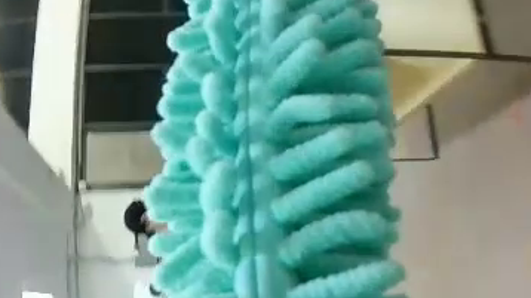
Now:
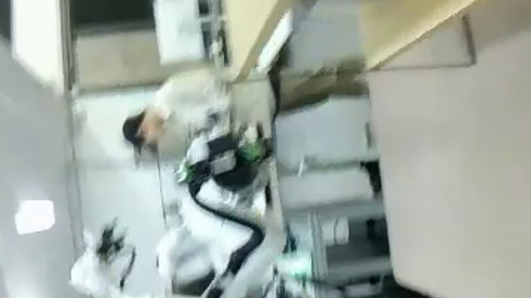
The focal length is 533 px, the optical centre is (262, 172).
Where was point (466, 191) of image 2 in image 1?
[433, 268]
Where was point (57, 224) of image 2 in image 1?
out of view
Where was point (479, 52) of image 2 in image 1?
[441, 148]
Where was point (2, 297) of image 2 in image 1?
out of view
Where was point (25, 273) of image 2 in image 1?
out of view
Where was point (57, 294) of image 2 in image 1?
out of view
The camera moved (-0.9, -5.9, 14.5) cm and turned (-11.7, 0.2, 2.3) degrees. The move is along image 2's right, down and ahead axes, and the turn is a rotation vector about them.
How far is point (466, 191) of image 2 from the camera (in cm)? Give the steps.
In image 1: (433, 268)
Lens distortion: too large to triangulate
Estimated depth ≈ 77.5 cm
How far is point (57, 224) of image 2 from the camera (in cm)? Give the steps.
In image 1: out of view, so can't triangulate
Estimated depth ≈ 489.9 cm
